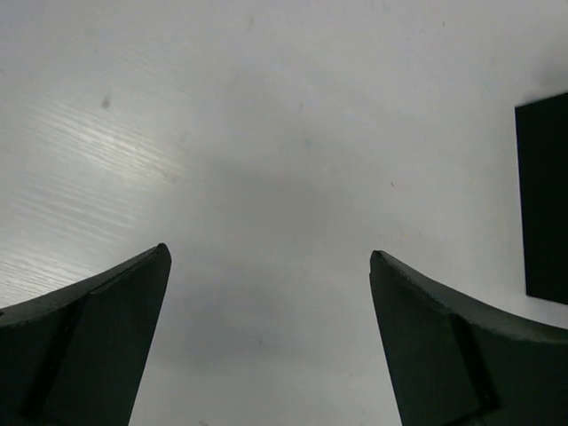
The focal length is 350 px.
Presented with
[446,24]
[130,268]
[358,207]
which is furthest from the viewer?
[446,24]

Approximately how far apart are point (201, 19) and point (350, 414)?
401 millimetres

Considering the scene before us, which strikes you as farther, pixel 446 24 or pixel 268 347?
pixel 446 24

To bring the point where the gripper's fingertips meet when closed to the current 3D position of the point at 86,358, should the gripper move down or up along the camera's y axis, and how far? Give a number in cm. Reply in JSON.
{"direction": "down", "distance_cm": 1.9}

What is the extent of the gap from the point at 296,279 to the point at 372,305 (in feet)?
0.300

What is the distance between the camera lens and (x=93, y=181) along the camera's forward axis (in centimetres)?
26.9

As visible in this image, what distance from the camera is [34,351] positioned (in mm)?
70

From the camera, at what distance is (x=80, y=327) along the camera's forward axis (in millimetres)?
85

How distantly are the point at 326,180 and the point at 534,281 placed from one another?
30.9 cm

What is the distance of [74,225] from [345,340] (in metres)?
0.267

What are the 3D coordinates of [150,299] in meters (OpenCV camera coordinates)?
(-0.049, 0.031, 0.128)

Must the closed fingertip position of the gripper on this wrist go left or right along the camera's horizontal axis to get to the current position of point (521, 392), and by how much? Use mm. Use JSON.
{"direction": "right", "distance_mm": 46}

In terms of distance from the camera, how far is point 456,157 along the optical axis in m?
0.396

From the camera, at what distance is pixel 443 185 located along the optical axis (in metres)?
0.389

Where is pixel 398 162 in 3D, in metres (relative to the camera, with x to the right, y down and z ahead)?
(0.123, -0.056, 0.368)

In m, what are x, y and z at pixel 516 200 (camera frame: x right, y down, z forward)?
(0.292, -0.019, 0.431)

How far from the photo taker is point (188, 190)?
29.4 cm

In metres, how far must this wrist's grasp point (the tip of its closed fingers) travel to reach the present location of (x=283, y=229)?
0.175

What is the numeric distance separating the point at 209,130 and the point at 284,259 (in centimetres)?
13.5

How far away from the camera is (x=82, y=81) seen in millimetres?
265

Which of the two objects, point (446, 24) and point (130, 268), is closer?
point (130, 268)

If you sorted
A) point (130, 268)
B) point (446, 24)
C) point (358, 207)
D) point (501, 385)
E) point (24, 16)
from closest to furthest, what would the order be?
point (501, 385), point (130, 268), point (24, 16), point (358, 207), point (446, 24)

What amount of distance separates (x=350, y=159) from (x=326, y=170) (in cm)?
2.9

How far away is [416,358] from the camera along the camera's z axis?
0.097 metres

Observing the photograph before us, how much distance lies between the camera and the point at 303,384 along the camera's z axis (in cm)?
33.4

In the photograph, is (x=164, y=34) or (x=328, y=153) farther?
(x=328, y=153)

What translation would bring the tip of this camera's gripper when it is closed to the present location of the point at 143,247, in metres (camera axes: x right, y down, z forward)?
(-0.108, 0.008, 0.134)
